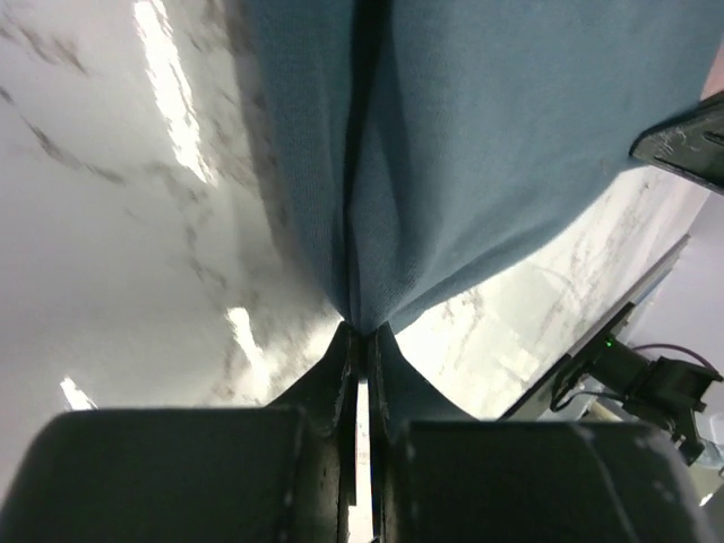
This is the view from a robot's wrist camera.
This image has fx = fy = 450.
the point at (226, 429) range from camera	3 cm
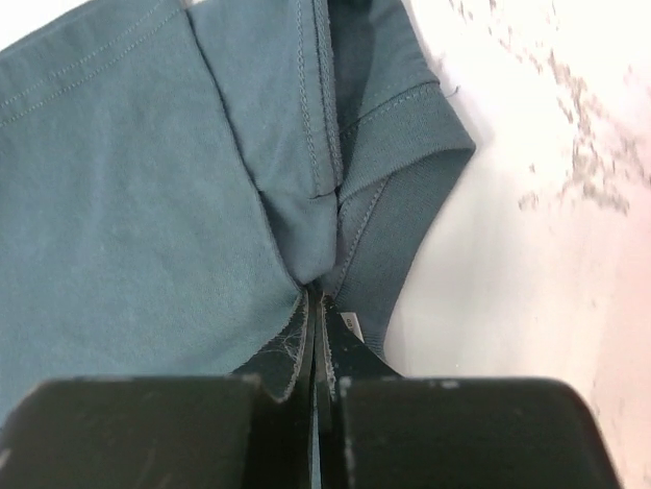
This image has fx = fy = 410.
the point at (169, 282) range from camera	16 cm
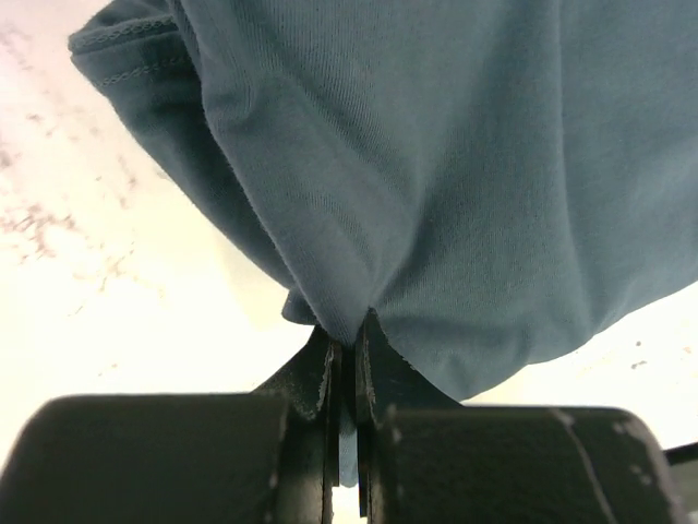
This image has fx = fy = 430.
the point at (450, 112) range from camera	14 cm
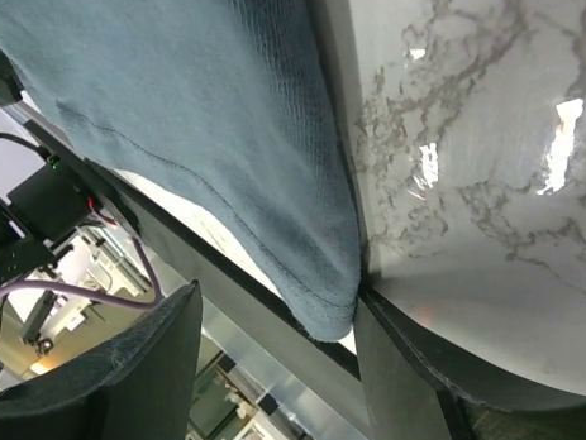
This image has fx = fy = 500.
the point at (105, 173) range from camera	40 cm
